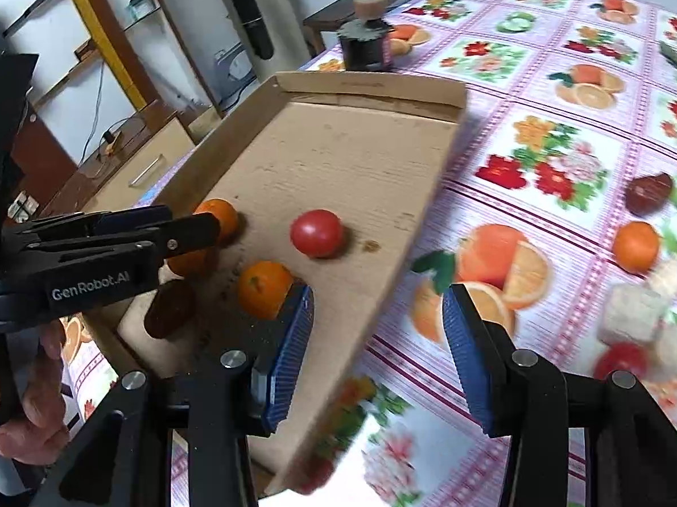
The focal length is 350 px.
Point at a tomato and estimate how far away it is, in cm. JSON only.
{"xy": [317, 232], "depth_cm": 20.9}
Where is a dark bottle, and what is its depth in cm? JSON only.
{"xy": [364, 34], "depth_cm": 33.5}
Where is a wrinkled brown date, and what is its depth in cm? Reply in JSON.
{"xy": [645, 194], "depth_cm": 17.8}
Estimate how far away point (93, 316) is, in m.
0.199
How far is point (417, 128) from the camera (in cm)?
29.2
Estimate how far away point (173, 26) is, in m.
1.498
